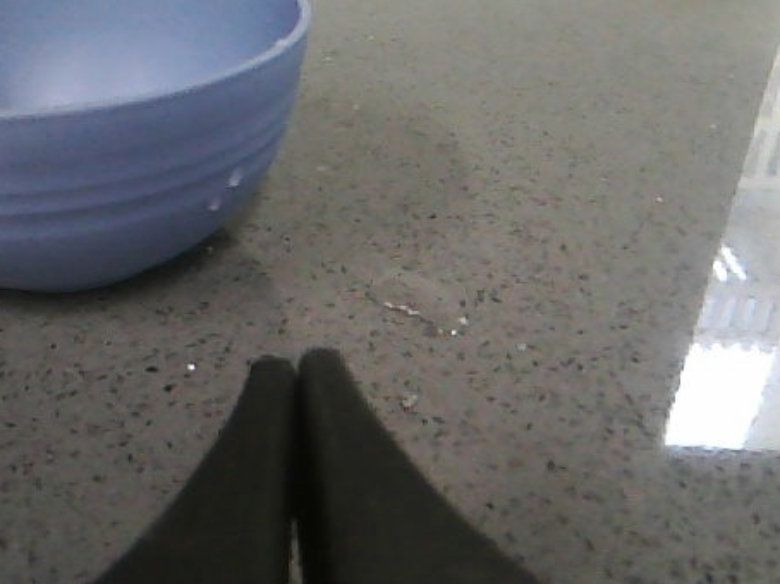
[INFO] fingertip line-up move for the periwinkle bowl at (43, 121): Left 2.1in / up 0.9in
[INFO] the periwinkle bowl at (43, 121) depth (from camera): 6.8in
